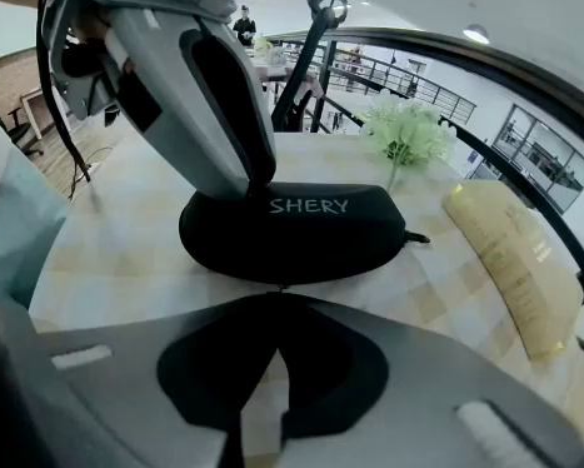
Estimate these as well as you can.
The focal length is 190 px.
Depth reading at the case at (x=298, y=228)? 9.7 cm
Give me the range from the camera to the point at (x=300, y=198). 10.6 cm
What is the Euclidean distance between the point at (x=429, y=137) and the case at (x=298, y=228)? 28.7 cm
